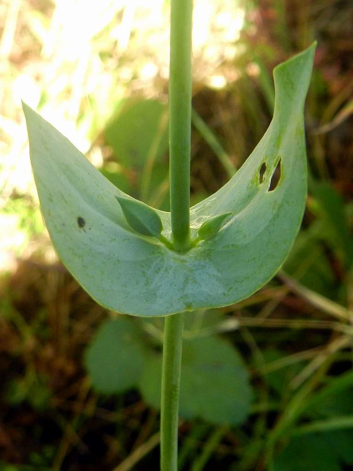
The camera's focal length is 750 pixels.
What's the camera's distance to the fused leaf pair at (221, 235)?
A: 63 mm
B: 111 mm
B

